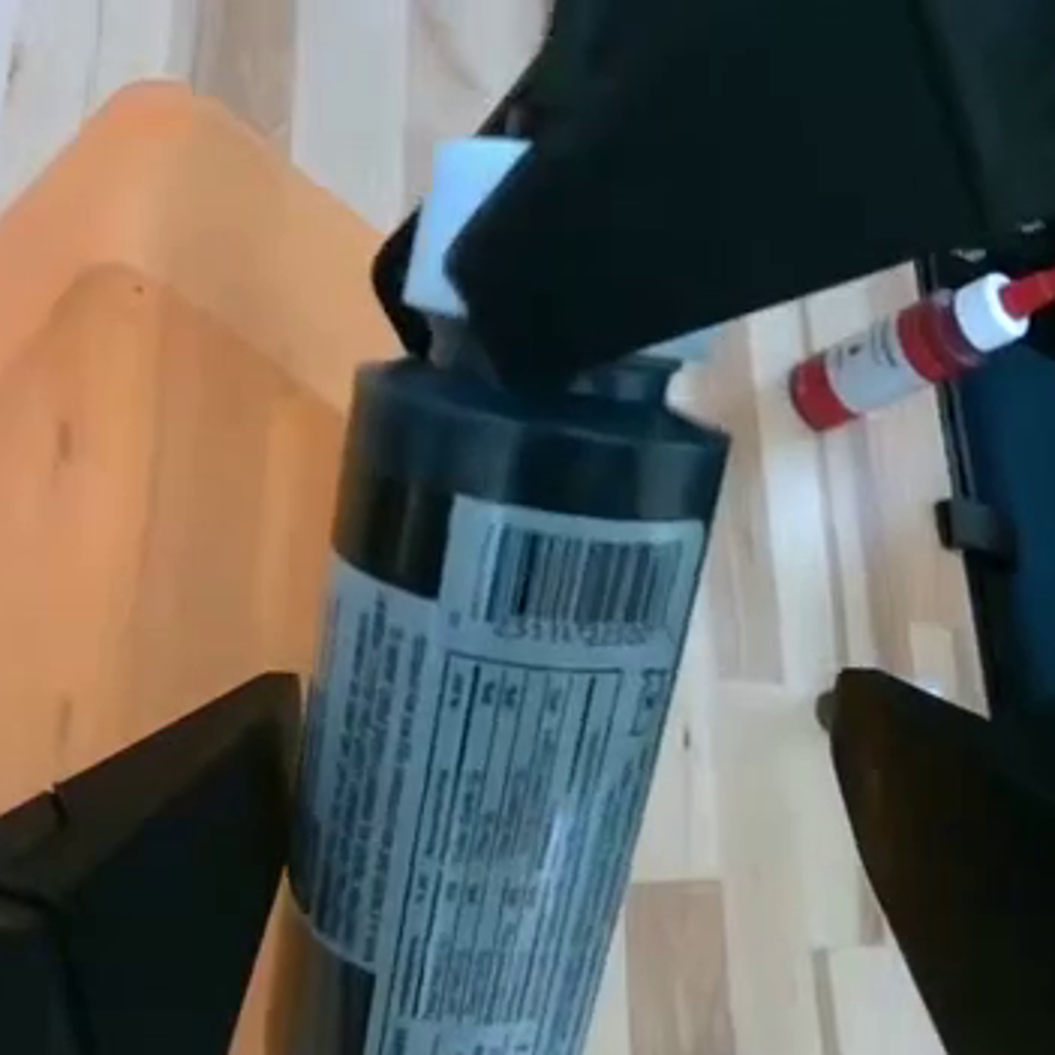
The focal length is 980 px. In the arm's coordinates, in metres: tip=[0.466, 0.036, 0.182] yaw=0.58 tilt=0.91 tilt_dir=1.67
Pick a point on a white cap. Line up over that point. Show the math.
White cap: pixel (476, 160)
Spot straight below the gripper: (172, 872)
Gap right in the image ≈ -0.037 m (measured parallel to the ground, though from here the point appears right of the landing spot)
Gap up in the image ≈ 0.030 m
Image right, in the arm's axes = (cos(yaw), sin(yaw)) = (cos(0.58), sin(0.58)) = (0.836, 0.548)
Image up, in the arm's axes = (-sin(yaw), cos(yaw)) = (-0.548, 0.836)
Move = gap right × image right + gap up × image up = -0.037 × (0.836, 0.548) + 0.030 × (-0.548, 0.836) = (-0.047, 0.005) m
Target = tip + move = (0.466, 0.036) + (-0.047, 0.005) = (0.419, 0.041) m
Distance to move = √((-0.047)² + 0.005²) = 0.047 m
Lined up before the move (within 0.02 m)? 0.047 ≥ 0.02, so no
